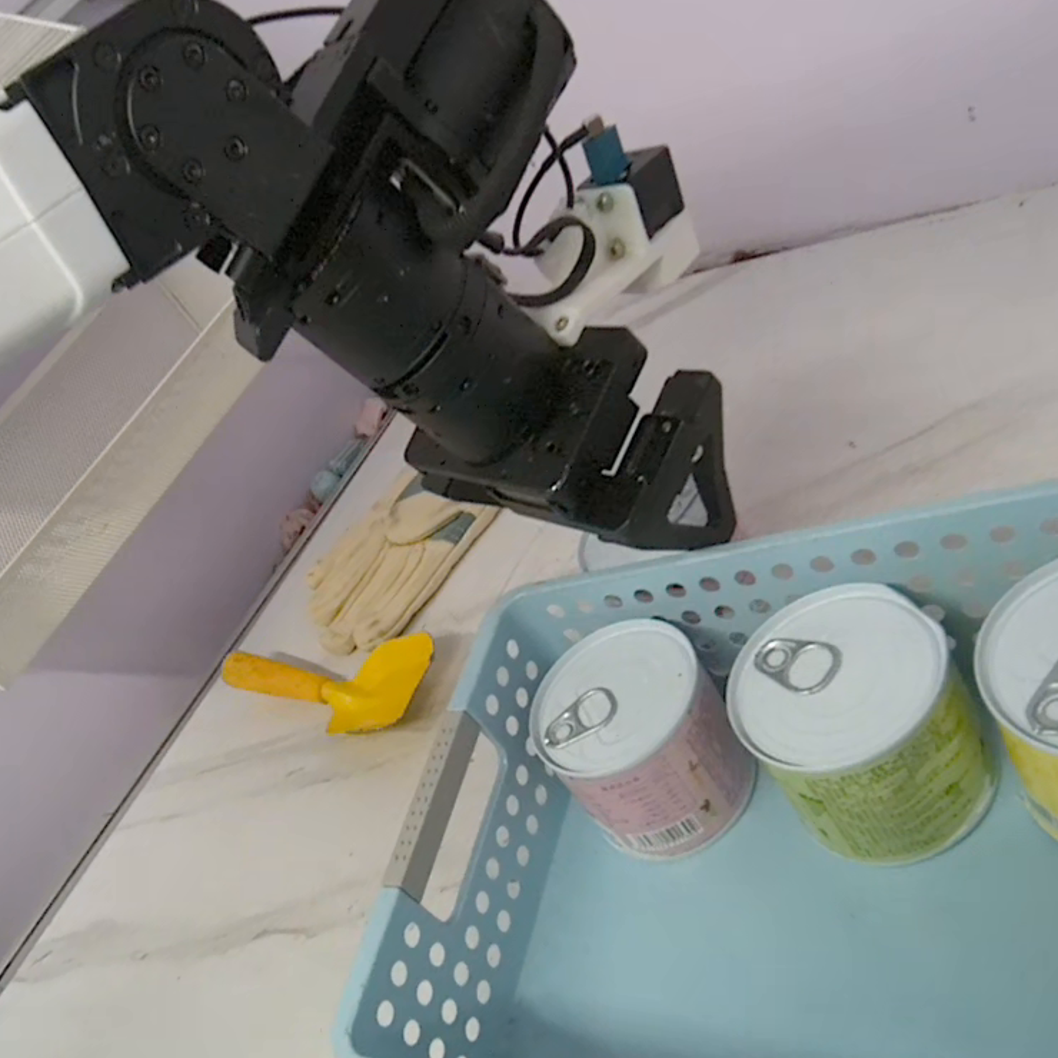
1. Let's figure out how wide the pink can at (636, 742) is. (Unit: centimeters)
9.5 centimetres
